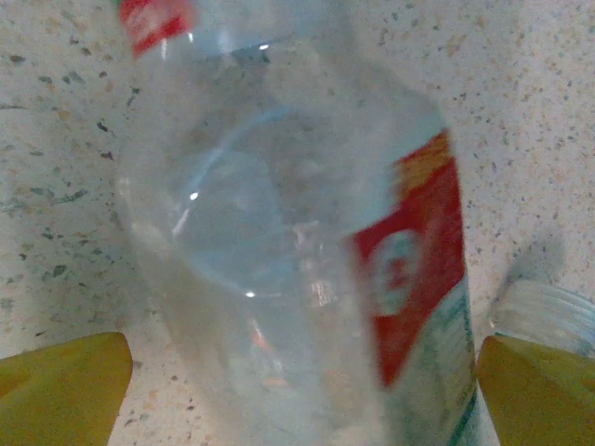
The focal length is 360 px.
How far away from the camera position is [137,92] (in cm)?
9.1

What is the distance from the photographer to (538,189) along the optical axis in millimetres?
177

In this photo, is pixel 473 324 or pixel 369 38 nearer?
pixel 369 38

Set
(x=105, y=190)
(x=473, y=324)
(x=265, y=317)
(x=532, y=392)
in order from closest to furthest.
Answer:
1. (x=532, y=392)
2. (x=105, y=190)
3. (x=265, y=317)
4. (x=473, y=324)

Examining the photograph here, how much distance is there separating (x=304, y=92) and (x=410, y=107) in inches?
1.67

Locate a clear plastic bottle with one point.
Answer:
[280,252]

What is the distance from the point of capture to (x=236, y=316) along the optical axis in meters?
0.113

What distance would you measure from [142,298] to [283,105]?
70mm

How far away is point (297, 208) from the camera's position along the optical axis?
0.383 ft

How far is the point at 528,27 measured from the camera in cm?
14.9

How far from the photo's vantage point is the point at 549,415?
0.067 m

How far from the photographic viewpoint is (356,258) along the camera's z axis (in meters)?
0.125

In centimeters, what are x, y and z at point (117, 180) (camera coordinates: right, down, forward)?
(-4.7, -1.1, 9.4)

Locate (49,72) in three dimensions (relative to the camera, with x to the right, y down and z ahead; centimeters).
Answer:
(-5.7, -3.5, 8.3)

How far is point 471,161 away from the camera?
0.496 feet

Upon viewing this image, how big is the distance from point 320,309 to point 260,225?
0.117 feet

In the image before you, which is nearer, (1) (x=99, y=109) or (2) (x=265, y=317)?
(1) (x=99, y=109)

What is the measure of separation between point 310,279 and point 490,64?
113mm
